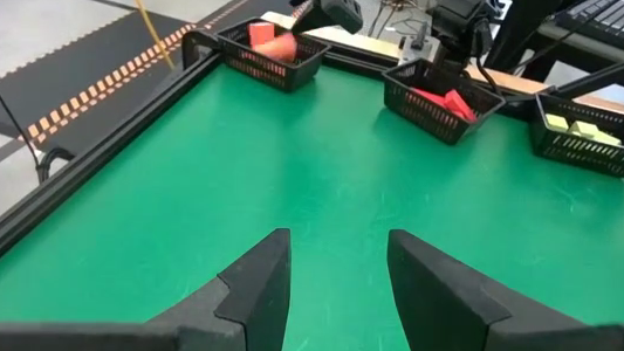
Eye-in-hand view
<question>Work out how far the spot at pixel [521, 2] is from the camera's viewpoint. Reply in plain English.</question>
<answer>The spot at pixel [521, 2] is at a depth of 84.0 cm.</answer>
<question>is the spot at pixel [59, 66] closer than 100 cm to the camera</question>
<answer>no</answer>
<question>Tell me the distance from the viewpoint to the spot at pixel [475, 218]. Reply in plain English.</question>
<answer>The spot at pixel [475, 218] sits 44.6 cm from the camera.</answer>
